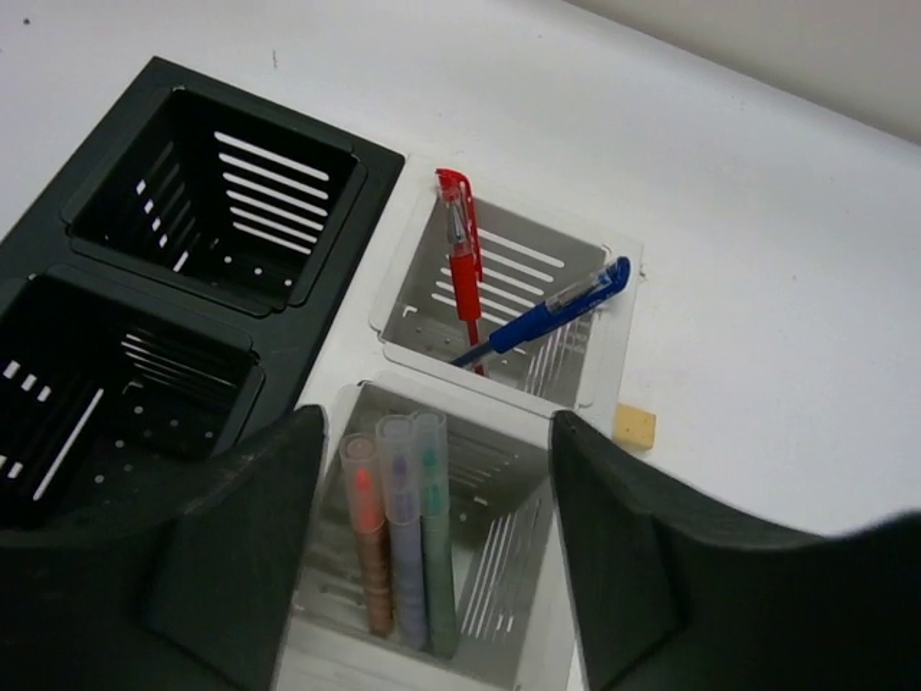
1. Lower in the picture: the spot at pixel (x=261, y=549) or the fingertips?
the spot at pixel (x=261, y=549)
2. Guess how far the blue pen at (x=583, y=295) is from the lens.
216 mm
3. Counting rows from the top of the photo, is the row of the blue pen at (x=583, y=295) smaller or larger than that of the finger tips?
smaller
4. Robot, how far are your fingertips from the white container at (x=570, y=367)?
90 mm
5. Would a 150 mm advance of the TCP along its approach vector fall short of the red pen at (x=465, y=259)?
no
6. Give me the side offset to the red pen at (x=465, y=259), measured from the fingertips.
9 mm right
